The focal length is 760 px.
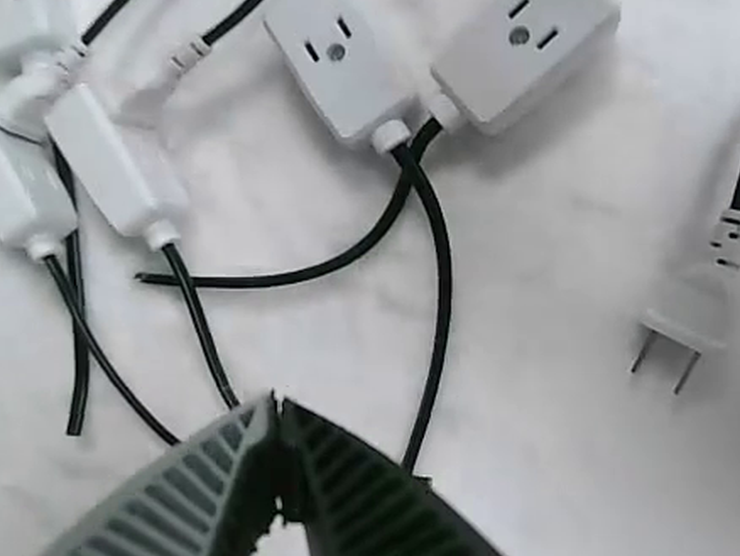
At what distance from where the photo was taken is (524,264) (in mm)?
236

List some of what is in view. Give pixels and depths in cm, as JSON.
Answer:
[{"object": "loose two-prong plug", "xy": [685, 332], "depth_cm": 21.2}, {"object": "paired outlet sockets", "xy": [333, 54], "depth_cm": 22.9}]

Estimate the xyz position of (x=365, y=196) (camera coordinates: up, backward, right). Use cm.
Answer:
(2.6, -24.7, -0.1)

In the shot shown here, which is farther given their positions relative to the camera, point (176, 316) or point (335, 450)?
point (176, 316)

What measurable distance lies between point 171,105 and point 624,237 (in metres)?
0.155

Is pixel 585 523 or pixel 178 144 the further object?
pixel 178 144

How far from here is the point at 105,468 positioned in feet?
0.890

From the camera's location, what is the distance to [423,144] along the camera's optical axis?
0.766 ft

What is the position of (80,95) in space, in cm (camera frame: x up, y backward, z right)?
(5.8, -23.9, -9.2)

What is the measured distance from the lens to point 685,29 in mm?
224

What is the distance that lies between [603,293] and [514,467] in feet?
0.195

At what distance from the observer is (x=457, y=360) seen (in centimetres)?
24.1

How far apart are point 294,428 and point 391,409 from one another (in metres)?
0.126

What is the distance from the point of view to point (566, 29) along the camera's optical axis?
0.692 feet

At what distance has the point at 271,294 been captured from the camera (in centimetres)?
25.5

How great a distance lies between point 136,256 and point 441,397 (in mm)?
118

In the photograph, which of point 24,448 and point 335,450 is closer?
point 335,450

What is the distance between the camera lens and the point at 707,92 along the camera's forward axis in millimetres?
223
